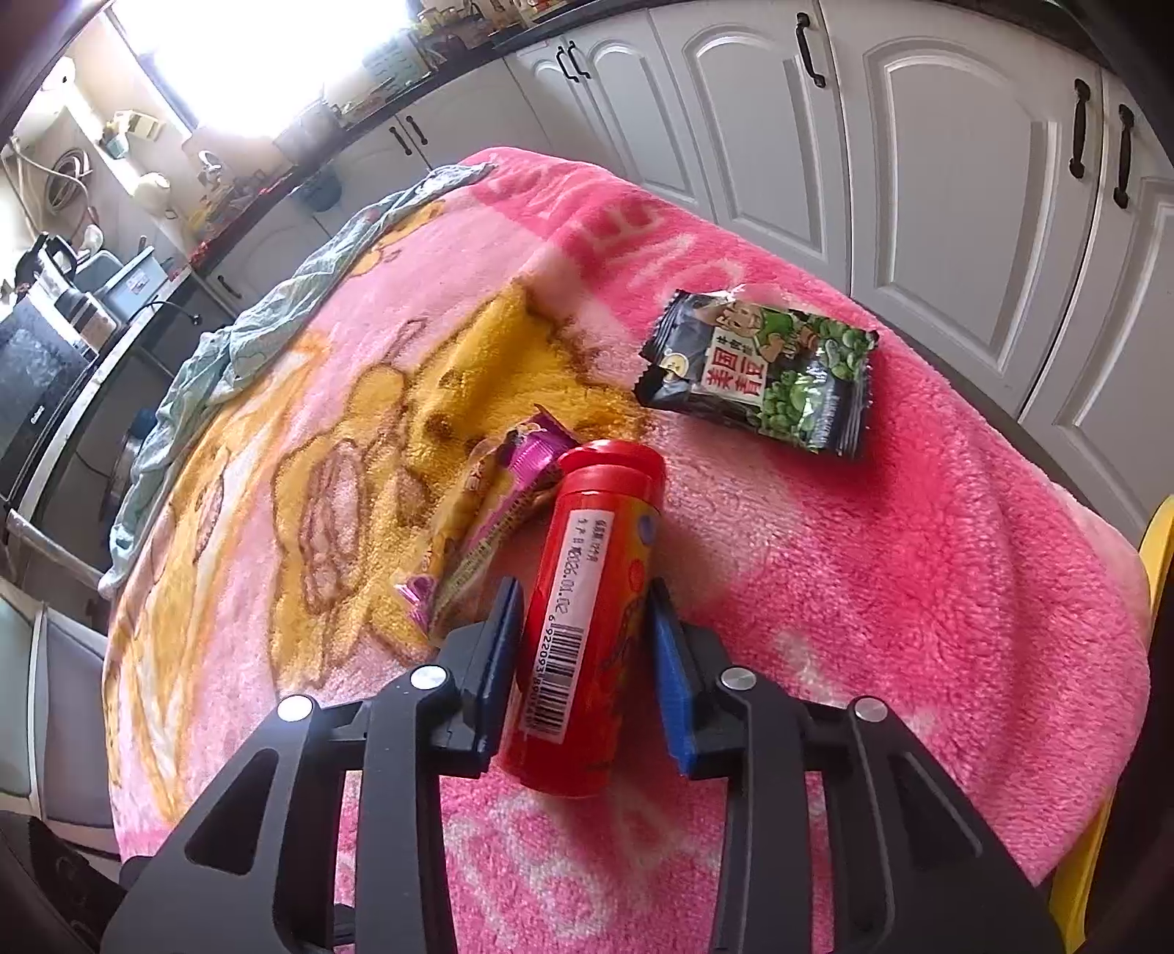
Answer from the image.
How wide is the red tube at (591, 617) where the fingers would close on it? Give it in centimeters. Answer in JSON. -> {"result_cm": 2.7}
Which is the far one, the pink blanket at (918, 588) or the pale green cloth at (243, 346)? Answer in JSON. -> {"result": "pale green cloth"}
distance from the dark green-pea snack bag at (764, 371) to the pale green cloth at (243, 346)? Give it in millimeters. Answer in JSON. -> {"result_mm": 491}
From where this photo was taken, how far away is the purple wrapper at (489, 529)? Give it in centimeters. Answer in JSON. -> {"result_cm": 13.8}
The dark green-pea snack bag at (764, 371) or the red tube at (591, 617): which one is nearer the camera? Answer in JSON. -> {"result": "red tube"}
